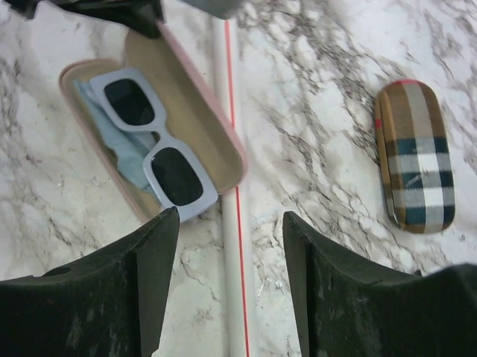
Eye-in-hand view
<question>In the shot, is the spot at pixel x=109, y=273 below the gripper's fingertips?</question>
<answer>yes</answer>
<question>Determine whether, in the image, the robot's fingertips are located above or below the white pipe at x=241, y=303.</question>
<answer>above</answer>
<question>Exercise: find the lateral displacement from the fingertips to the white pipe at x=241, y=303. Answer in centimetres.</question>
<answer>0.6cm right</answer>
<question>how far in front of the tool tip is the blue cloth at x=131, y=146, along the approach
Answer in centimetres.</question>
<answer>roughly 9.5cm</answer>
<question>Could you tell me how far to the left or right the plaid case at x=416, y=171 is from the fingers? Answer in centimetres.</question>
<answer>17.4cm right</answer>
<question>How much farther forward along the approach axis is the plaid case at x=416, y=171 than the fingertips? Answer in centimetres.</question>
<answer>roughly 10.4cm</answer>
